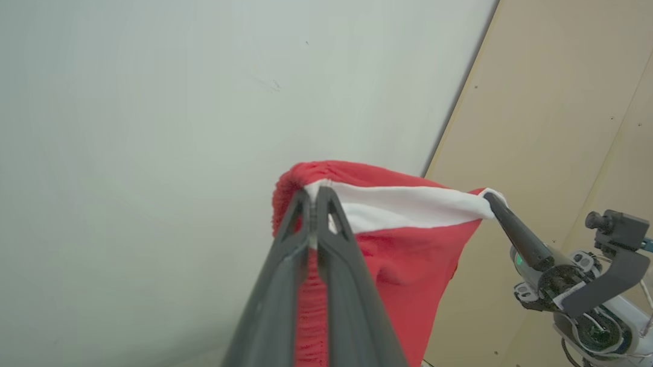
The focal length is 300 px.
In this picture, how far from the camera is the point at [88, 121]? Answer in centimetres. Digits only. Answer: 34.1
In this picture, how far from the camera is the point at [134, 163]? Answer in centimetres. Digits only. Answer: 40.7
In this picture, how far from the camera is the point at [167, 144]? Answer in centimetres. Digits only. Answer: 42.6
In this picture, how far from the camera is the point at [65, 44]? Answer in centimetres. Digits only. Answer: 29.2
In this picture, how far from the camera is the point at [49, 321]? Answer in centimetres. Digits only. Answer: 39.7
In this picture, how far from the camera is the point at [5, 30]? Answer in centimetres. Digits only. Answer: 24.8
